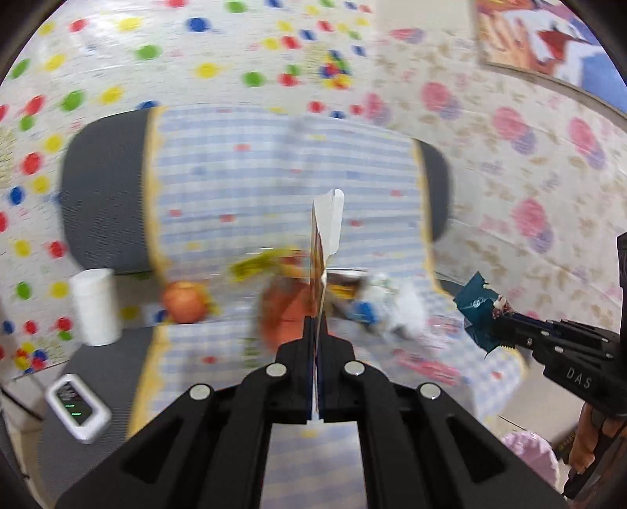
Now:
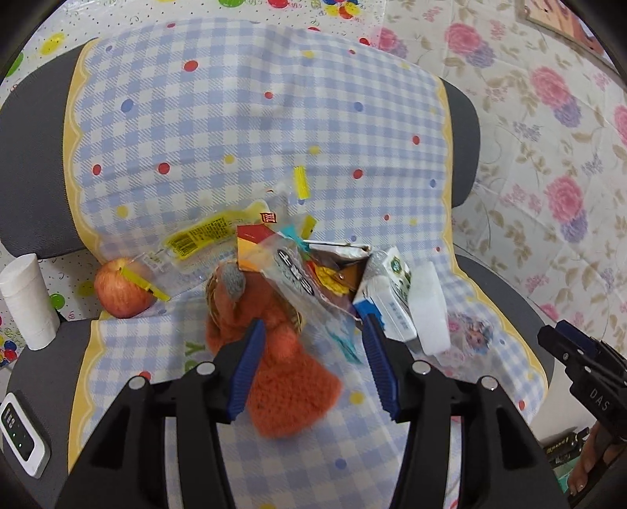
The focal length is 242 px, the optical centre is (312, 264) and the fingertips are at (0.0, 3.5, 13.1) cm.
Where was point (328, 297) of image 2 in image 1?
[339, 305]
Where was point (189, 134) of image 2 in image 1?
[243, 196]
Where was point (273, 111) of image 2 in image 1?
[297, 182]
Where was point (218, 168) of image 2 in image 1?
[264, 221]
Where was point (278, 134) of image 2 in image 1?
[302, 198]
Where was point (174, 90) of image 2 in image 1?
[231, 164]
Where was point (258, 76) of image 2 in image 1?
[286, 157]
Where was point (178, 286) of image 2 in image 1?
[232, 302]
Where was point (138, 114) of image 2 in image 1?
[206, 178]
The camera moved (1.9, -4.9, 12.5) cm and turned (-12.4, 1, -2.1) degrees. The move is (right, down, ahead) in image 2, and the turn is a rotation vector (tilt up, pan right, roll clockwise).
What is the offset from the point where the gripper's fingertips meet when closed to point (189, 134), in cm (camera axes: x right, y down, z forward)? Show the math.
Match in image 1: (243, 196)
Lens distortion: too large to triangulate
Estimated depth ≈ 19.2 cm
Right of the camera ≈ -12.3 cm
Down from the camera ≈ -12.9 cm
Offset = (right, down, depth) - fingertips = (-12.3, -12.9, 19.2) - (0.0, 3.5, 13.1) = (-12.3, -16.4, 6.1) cm
Would the fingertips close on that exact spot? no
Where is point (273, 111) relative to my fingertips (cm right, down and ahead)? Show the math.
Match in image 1: (297, 182)
Lens distortion: too large to triangulate
Estimated depth ≈ 22.9 cm
Right of the camera ≈ -4.4 cm
Down from the camera ≈ -17.1 cm
Offset = (right, down, depth) - fingertips = (-4.4, -17.1, 22.9) - (0.0, 3.5, 13.1) = (-4.4, -20.6, 9.8) cm
Would the fingertips close on that exact spot? no
